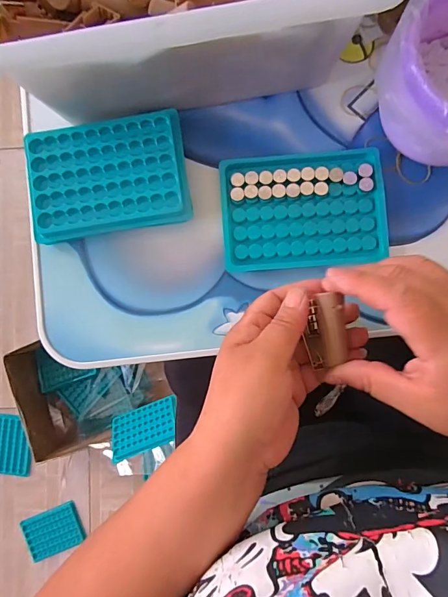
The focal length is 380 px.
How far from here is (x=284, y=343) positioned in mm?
232

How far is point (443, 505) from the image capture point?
0.226m

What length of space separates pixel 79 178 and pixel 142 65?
10.0 centimetres

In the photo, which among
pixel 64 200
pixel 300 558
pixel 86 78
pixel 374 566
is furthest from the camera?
pixel 64 200

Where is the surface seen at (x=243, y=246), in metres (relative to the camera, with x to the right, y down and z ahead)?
(0.017, -0.044, 0.316)

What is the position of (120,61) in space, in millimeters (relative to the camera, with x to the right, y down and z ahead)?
(-71, -163, 260)

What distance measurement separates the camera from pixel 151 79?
281 millimetres

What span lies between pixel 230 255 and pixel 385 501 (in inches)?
8.04

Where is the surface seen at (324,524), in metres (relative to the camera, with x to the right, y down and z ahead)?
(0.059, 0.132, 0.221)

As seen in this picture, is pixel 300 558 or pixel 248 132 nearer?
pixel 300 558

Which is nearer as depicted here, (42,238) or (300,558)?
(300,558)

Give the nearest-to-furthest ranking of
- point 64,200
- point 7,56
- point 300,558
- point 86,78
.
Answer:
point 300,558
point 7,56
point 86,78
point 64,200

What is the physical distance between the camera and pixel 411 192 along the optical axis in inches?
12.42

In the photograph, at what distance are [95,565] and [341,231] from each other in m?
0.290

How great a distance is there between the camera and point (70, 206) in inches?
12.15

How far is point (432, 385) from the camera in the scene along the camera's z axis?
207 mm

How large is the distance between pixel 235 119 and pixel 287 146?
5.3cm

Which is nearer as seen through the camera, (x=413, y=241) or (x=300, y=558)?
(x=300, y=558)

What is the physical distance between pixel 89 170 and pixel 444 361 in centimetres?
28.9

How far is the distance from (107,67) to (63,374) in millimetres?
676

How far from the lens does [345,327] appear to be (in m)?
0.255

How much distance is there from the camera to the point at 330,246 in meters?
0.313

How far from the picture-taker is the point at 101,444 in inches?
28.33
